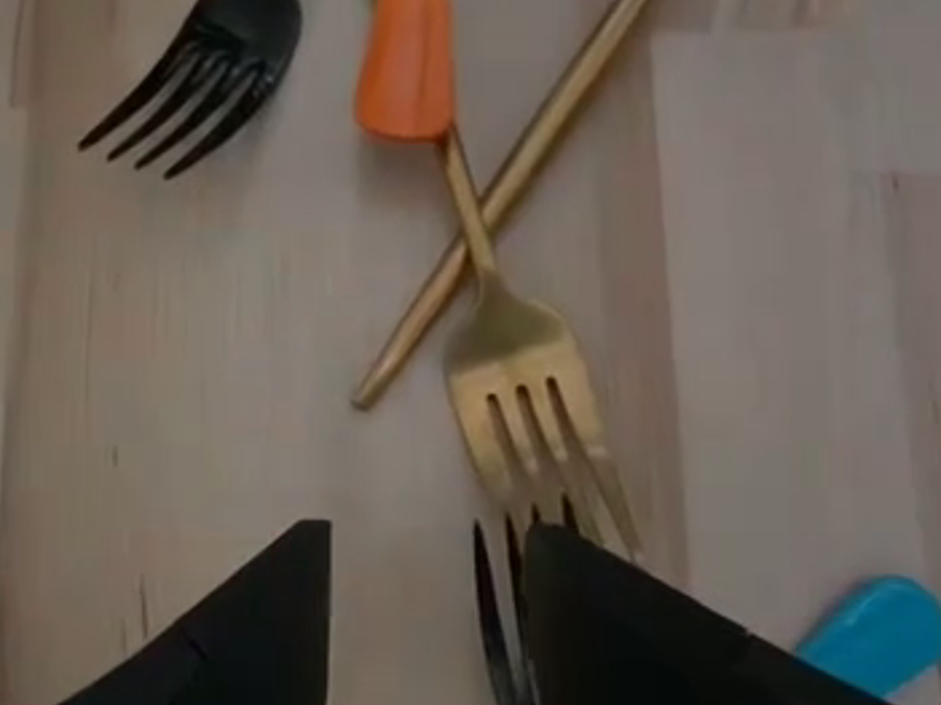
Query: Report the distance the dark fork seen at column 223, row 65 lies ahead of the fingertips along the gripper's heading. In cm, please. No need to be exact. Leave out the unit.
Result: 11
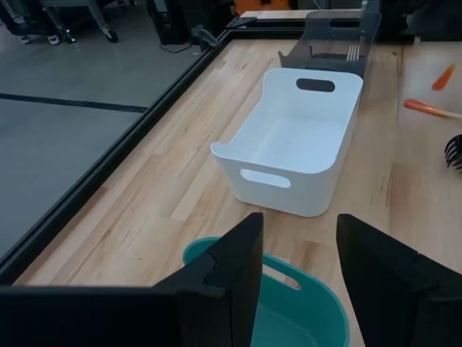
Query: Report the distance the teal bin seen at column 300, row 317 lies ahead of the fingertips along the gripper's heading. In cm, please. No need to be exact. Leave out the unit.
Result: 11
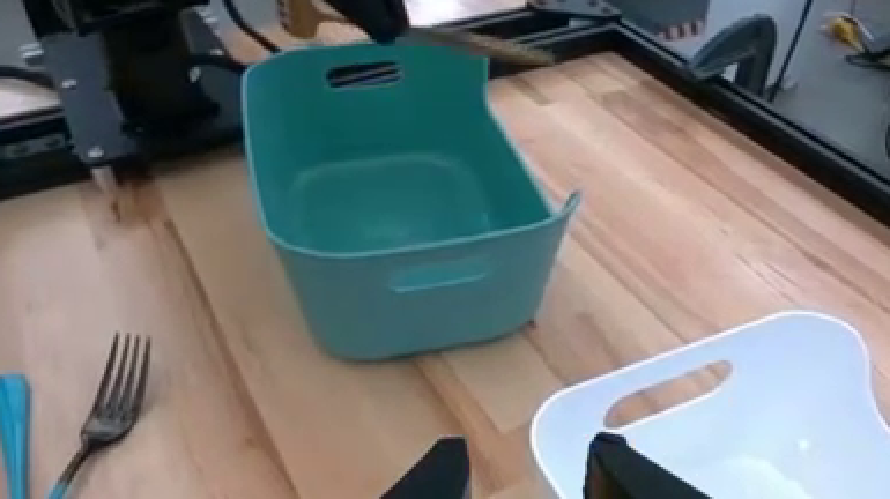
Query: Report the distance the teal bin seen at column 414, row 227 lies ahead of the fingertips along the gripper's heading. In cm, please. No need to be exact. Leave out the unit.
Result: 35
